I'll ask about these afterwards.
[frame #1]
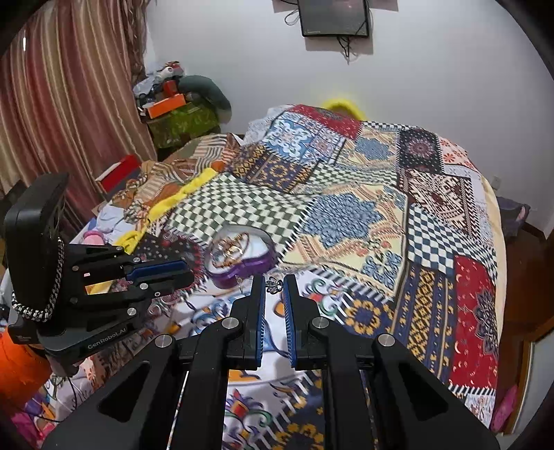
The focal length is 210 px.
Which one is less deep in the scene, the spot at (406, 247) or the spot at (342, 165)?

the spot at (406, 247)

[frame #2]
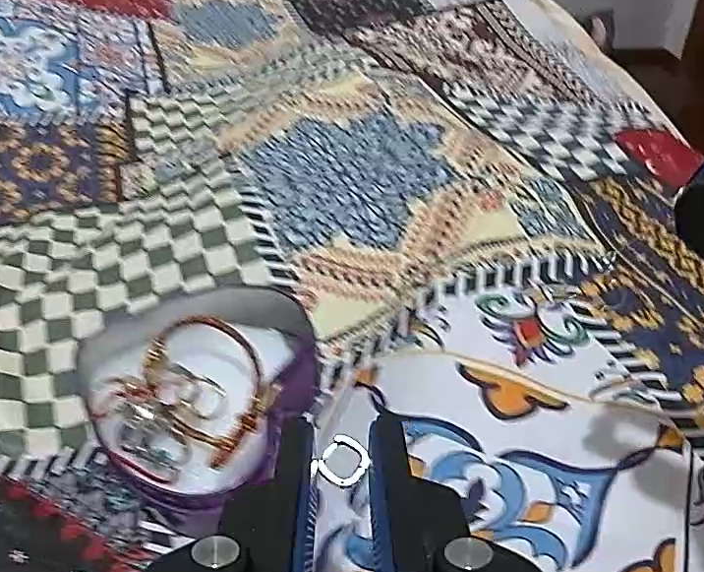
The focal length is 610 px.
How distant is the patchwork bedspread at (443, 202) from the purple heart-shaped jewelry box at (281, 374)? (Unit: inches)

approx. 5.7 in

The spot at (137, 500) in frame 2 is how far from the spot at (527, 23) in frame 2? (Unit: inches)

approx. 25.0 in

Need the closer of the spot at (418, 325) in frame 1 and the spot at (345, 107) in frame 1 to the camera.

the spot at (418, 325) in frame 1

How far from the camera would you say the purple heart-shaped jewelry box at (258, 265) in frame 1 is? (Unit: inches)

approx. 11.2 in

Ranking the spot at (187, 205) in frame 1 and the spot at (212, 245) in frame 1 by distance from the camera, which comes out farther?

the spot at (187, 205) in frame 1

